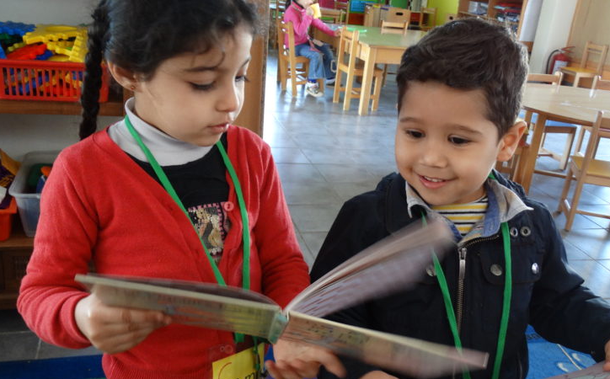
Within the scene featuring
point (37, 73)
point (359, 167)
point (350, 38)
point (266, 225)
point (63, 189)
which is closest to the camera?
point (63, 189)

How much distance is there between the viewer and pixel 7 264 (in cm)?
187

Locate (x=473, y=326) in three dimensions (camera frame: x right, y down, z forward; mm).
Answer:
(281, 228, 905)

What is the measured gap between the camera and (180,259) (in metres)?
0.82

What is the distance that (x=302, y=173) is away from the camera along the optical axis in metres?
3.96

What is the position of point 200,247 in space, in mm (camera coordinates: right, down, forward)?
(-163, 90, 839)

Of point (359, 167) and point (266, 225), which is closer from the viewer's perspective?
point (266, 225)

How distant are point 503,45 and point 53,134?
1791 mm

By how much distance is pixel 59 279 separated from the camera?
78cm

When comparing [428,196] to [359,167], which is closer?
[428,196]

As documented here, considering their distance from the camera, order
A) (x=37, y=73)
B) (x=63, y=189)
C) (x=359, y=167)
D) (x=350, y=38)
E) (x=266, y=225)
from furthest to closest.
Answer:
(x=350, y=38)
(x=359, y=167)
(x=37, y=73)
(x=266, y=225)
(x=63, y=189)

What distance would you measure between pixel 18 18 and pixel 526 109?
298cm

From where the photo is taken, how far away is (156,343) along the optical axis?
85cm

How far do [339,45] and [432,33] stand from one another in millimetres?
5959

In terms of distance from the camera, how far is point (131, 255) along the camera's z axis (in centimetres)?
82

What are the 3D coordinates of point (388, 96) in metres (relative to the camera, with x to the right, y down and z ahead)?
(1.11, -1.23, 7.19)

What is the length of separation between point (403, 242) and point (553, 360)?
167 centimetres

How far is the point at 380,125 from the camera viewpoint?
5.59 m

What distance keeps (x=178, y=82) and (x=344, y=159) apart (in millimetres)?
3635

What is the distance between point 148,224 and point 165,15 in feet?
1.00

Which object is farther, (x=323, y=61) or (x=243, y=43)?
(x=323, y=61)

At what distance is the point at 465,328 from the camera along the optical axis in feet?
2.97

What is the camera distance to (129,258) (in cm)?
82
